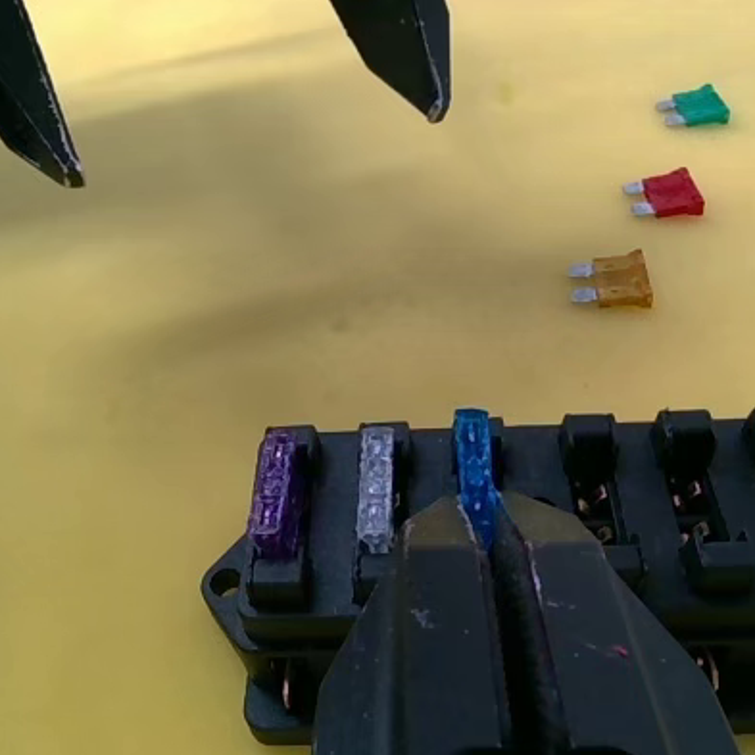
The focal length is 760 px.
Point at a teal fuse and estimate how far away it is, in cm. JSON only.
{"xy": [690, 108], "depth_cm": 23.5}
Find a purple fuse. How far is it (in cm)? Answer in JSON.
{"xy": [277, 511], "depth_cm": 10.9}
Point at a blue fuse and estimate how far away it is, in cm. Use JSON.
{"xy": [473, 438], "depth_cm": 11.7}
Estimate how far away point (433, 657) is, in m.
0.06
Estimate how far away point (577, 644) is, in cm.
6.5
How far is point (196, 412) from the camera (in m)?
0.17
